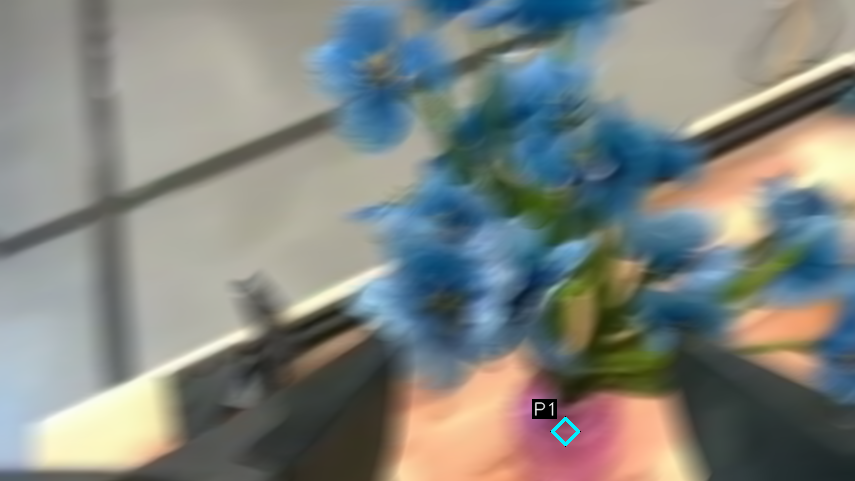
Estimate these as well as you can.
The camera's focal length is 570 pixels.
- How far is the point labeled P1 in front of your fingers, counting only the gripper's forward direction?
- 14.1 centimetres
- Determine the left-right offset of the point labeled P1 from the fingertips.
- Right by 3.0 centimetres
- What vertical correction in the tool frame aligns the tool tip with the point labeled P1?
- Down by 12.7 centimetres
